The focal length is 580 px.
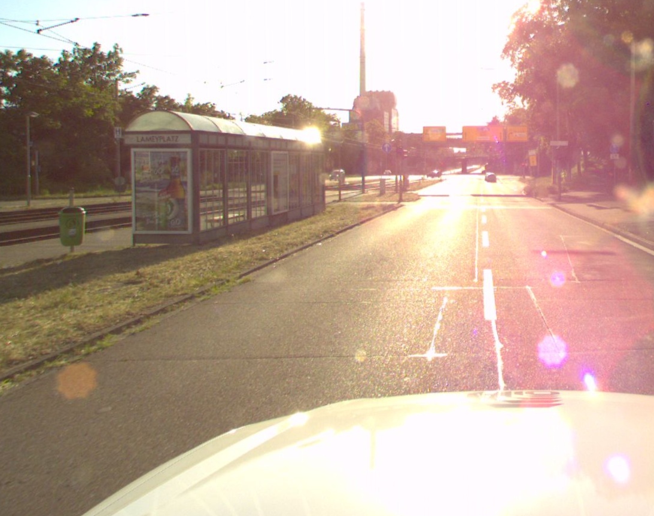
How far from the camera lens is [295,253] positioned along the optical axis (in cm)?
1196

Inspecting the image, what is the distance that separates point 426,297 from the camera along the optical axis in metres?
7.29

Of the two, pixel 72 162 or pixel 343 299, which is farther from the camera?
pixel 72 162

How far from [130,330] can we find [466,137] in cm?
5664

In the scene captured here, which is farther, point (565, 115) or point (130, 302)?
point (565, 115)

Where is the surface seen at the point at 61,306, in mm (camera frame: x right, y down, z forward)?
(-2811, 466, 7996)

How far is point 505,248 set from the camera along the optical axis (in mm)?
11317

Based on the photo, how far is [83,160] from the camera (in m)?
59.0

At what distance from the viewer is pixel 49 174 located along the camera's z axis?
209 feet

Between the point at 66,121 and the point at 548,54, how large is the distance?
4465 centimetres

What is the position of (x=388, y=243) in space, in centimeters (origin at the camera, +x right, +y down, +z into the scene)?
(139, -29, 1280)

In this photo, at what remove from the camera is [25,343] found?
627 centimetres

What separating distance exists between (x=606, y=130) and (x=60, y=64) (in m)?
49.6

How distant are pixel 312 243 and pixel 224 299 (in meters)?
5.40

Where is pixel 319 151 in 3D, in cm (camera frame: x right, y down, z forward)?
(-10, -392, 2237)

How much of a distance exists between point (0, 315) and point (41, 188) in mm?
49562

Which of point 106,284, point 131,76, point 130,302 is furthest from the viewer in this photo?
point 131,76

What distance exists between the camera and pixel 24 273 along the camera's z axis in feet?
36.7

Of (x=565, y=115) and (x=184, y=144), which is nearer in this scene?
(x=184, y=144)

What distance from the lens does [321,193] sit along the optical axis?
910 inches

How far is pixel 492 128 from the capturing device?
58418mm

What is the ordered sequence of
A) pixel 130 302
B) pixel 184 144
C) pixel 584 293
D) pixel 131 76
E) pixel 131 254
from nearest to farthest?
pixel 584 293
pixel 130 302
pixel 131 254
pixel 184 144
pixel 131 76

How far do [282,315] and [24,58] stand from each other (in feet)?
199
